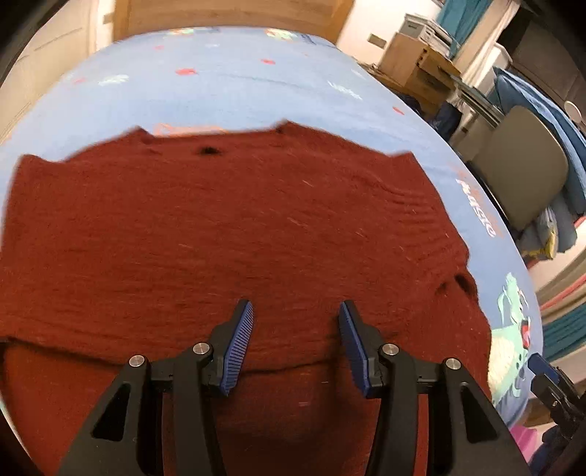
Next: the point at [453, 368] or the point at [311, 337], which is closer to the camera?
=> point at [453, 368]
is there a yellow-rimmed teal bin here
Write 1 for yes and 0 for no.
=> 0
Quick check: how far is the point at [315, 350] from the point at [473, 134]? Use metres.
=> 1.847
